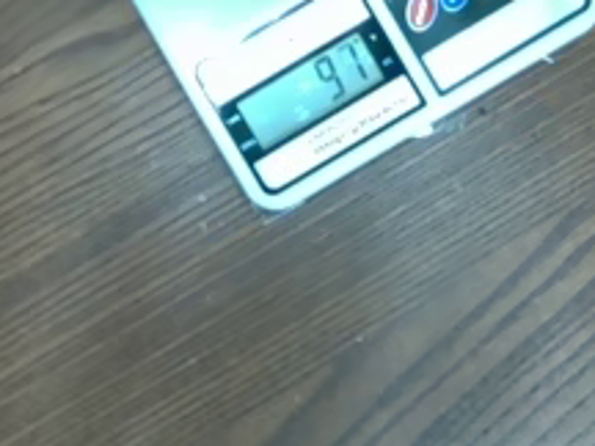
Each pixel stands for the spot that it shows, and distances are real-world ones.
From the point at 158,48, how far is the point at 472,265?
0.148 metres

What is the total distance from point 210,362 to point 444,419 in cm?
9.2

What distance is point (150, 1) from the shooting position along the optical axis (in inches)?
12.81

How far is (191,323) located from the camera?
349 millimetres

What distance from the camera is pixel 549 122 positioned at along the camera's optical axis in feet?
1.131

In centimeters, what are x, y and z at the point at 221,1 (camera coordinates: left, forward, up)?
(2.8, 32.5, 8.2)

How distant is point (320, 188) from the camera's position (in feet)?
1.134

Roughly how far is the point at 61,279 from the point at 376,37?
15.1 centimetres

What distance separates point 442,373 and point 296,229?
0.078 meters

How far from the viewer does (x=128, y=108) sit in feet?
1.134

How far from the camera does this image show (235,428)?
1.148ft

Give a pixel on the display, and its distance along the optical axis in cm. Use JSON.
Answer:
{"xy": [323, 86], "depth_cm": 32.8}

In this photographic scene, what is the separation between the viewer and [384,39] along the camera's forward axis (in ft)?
1.069

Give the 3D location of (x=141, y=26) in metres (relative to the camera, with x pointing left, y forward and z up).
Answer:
(0.061, 0.345, 0.077)

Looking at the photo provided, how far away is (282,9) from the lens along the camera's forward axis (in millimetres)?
325
